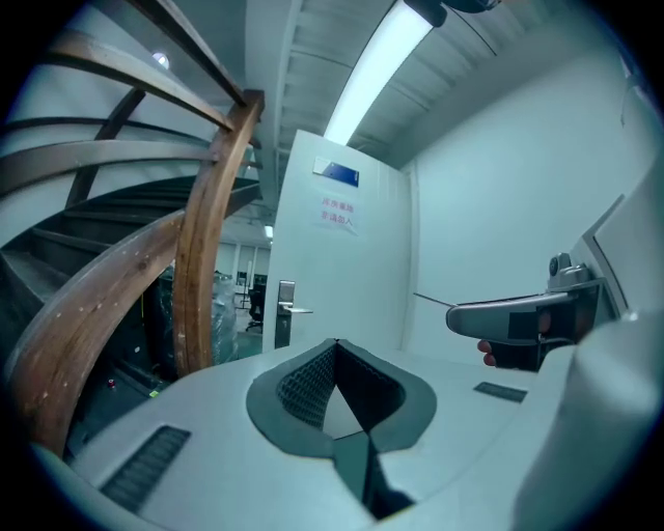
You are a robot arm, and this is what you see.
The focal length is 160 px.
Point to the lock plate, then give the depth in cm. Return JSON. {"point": [284, 315], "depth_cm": 68.0}
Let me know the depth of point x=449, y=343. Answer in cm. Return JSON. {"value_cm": 67.0}
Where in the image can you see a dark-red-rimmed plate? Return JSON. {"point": null}
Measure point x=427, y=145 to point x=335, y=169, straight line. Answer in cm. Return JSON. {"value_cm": 74.3}
